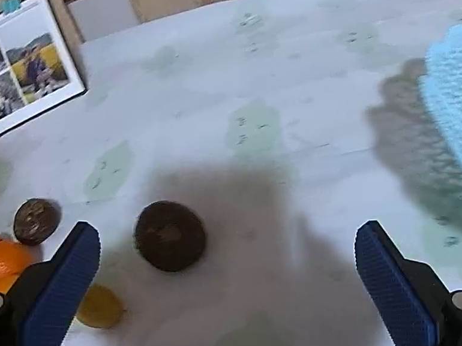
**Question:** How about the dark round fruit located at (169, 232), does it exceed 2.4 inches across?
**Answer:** Nope.

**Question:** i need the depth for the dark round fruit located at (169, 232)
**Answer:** 7.8 inches.

